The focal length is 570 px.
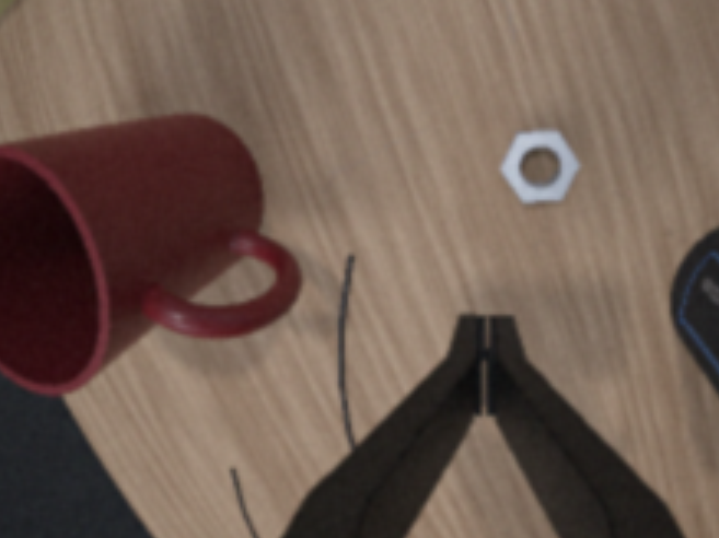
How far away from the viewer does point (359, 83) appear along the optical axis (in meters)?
0.219

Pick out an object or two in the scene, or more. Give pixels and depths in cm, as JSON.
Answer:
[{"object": "nut", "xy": [549, 188], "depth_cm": 20.3}, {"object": "mug", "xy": [132, 231], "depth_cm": 15.3}]

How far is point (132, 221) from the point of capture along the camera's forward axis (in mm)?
153

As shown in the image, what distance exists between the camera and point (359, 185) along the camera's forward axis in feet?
0.763

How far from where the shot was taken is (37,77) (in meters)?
0.253

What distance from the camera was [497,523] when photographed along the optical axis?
27.5 cm

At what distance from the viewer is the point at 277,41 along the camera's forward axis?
22.1 cm

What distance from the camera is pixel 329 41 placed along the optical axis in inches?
8.53

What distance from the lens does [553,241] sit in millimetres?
222
